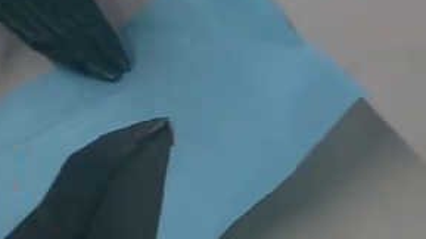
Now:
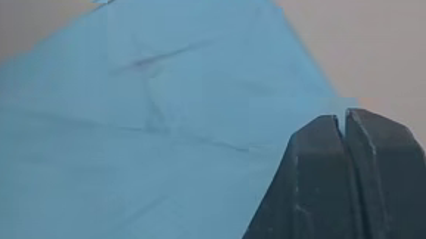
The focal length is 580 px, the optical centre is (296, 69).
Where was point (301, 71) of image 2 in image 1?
[310, 15]
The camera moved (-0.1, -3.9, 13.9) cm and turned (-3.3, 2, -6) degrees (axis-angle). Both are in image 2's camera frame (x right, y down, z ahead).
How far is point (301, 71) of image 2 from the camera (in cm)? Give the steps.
Same point in image 1: (310, 15)
Lens distortion: small
With the camera's turn undone = (310, 15) rotated by (3.3, -2, 6) degrees = (297, -18)
Shift in y = -18 − 71 = -89 px
Pixels from centre = -18 − 69 = -87 px
Depth = (focal length × move down − pixels from centre × move ahead) ÷ shift = (580 × (-3.9) − (-87) × 13.9) ÷ (-89) = (-2262 − (-1209.3)) ÷ (-89) = -1052.7 ÷ (-89) = 11.8 cm
